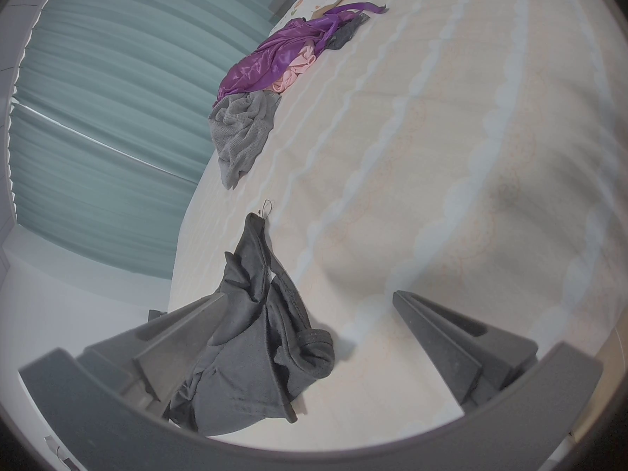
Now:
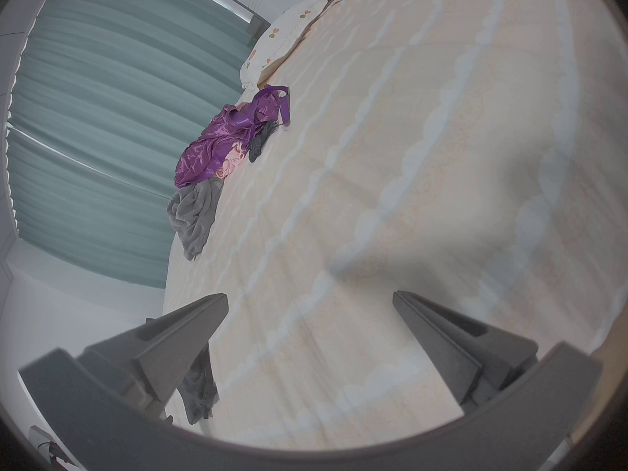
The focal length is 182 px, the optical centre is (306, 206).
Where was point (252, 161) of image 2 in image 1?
[339, 46]
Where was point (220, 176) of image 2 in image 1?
[277, 89]
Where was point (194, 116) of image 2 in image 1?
[212, 88]
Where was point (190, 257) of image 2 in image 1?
[231, 180]
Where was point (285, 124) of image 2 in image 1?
[381, 12]
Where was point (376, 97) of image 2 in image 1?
out of view
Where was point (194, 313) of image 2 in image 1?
on the gripper
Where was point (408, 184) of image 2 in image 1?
out of view
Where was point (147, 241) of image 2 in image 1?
[154, 225]
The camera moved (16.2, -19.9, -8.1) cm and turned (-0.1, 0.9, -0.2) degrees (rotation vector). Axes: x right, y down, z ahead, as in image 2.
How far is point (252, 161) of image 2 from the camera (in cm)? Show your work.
Match in image 1: (339, 46)
Lens distortion: too large to triangulate
Depth by eye ≈ 34.1 cm
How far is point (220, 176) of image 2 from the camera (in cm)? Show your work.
Match in image 1: (277, 89)
Lens distortion: too large to triangulate
Depth by eye ≈ 47.1 cm
